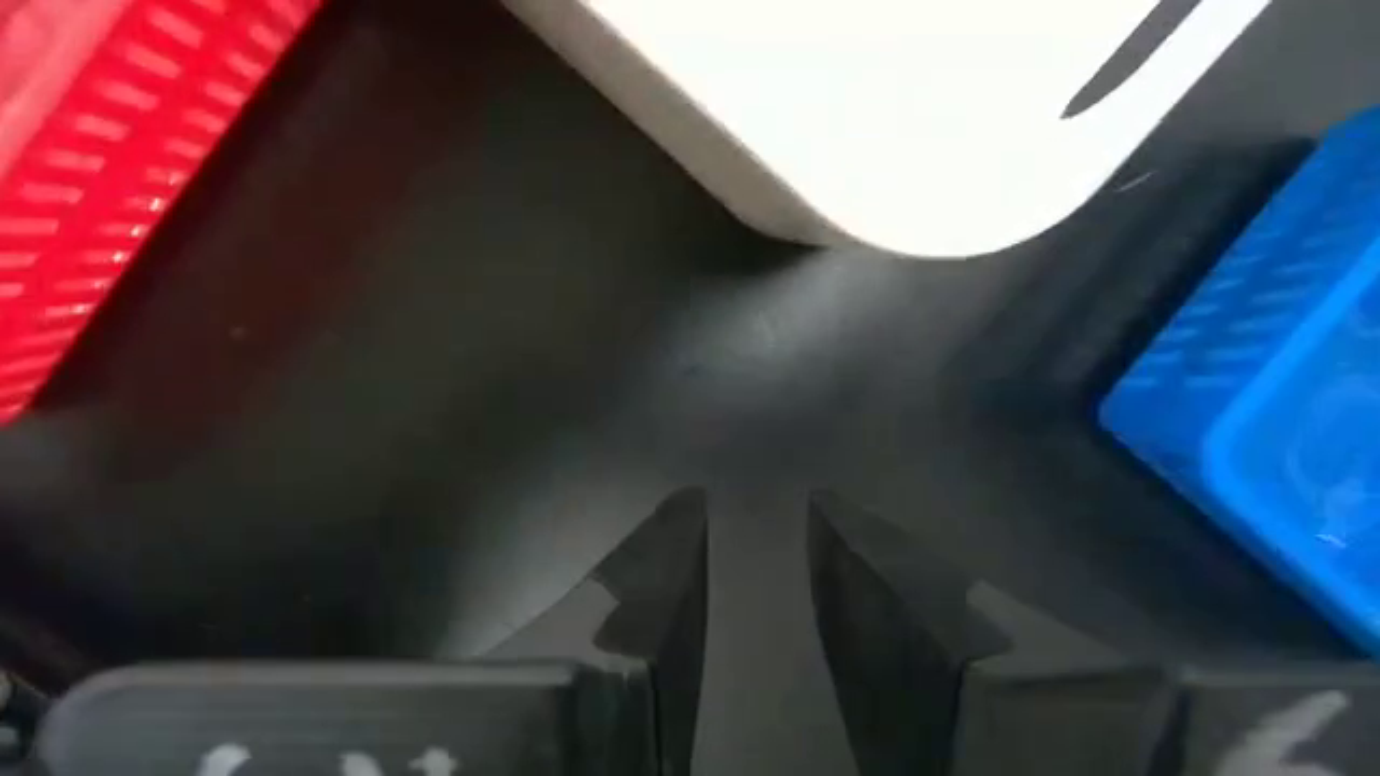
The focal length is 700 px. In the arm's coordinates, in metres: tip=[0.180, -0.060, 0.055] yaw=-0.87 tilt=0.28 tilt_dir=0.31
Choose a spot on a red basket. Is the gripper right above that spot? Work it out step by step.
Red basket: pixel (78, 44)
Where the gripper would land: (710, 447)
Error right in the image ≈ -0.110 m
Error up in the image ≈ 0.076 m
Image right, in the arm's axes = (cos(yaw), sin(yaw)) = (cos(-0.87), sin(-0.87)) = (0.645, -0.764)
Image up, in the arm's axes = (-sin(yaw), cos(yaw)) = (0.764, 0.645)
Move = error right · image right + error up · image up = -0.110 · (0.645, -0.764) + 0.076 · (0.764, 0.645) = (-0.013, 0.133) m
Goal = tip + move = (0.180, -0.060) + (-0.013, 0.133) = (0.167, 0.073) m
Distance to move = √((-0.013)² + 0.133²) = 0.134 m
Lined up (within 0.02 m)? 0.134 ≥ 0.02, so no
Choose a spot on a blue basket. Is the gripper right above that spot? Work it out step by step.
Blue basket: pixel (1243, 406)
Where the gripper would land: (710, 447)
Error right in the image ≈ 0.092 m
Error up in the image ≈ 0.015 m
Image right, in the arm's axes = (cos(yaw), sin(yaw)) = (cos(-0.87), sin(-0.87)) = (0.645, -0.764)
Image up, in the arm's axes = (-sin(yaw), cos(yaw)) = (0.764, 0.645)
Move = error right · image right + error up · image up = 0.092 · (0.645, -0.764) + 0.015 · (0.764, 0.645) = (0.071, -0.061) m
Goal = tip + move = (0.180, -0.060) + (0.071, -0.061) = (0.251, -0.121) m
Distance to move = √(0.071² + (-0.061)²) = 0.094 m
Lined up (within 0.02 m)? 0.094 ≥ 0.02, so no
